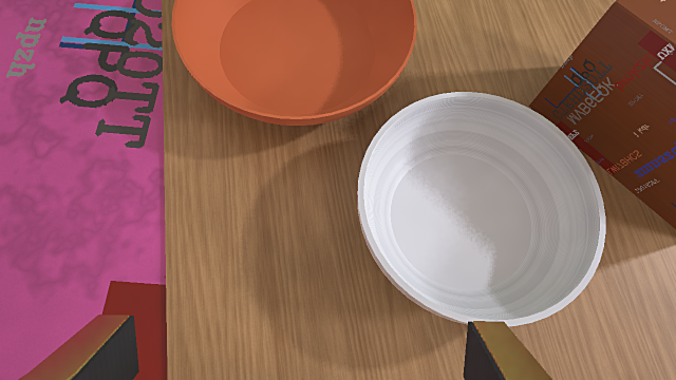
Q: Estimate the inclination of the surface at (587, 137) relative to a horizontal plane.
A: 90 deg
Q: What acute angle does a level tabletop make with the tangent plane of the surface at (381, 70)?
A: 43 deg
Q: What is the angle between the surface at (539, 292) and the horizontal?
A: 57 deg
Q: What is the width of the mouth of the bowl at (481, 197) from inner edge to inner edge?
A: 11.4 cm
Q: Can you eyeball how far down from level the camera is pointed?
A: 68 deg
